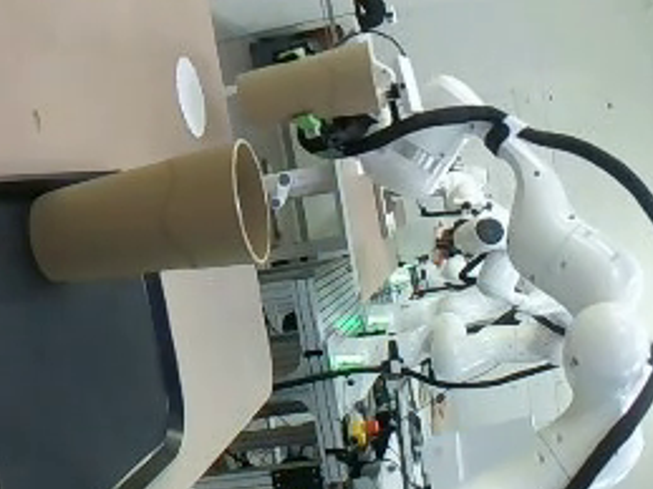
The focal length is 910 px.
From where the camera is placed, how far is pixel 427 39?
5.349 meters

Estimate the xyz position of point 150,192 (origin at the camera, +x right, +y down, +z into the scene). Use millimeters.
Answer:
(-116, -35, 596)

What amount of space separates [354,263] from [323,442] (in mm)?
498

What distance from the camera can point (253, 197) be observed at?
2.156 feet

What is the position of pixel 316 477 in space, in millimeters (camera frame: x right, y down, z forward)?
(-28, 668, 2573)

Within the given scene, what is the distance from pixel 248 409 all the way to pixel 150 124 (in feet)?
1.224

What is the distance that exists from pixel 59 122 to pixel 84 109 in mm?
57

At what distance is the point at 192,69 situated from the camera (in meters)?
1.094

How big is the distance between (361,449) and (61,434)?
2052 millimetres

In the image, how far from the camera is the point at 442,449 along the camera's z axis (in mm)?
2749

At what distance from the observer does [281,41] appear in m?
4.919

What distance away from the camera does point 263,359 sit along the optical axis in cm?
119.7

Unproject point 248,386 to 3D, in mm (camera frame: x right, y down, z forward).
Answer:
(-95, 173, 1105)

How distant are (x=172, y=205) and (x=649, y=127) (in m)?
5.117

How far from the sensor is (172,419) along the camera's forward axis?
82.6cm

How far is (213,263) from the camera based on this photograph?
605 mm

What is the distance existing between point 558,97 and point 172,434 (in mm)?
4855

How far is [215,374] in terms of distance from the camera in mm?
995
